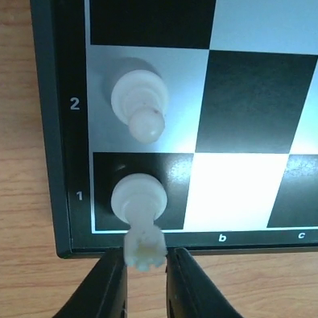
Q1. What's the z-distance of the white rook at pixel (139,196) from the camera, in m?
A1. 0.095 meters

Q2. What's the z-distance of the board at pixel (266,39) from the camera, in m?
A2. 0.084 meters

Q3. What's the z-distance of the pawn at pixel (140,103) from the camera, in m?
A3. 0.075 meters

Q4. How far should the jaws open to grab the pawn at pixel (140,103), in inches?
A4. 0.6 inches

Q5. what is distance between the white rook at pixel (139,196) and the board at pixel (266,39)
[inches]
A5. 2.2 inches

